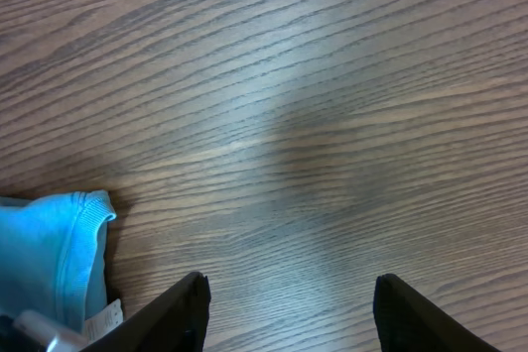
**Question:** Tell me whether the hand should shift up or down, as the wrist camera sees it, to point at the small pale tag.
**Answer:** down

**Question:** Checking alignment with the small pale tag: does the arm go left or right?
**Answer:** left

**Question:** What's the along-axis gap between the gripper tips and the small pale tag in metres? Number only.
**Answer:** 0.118

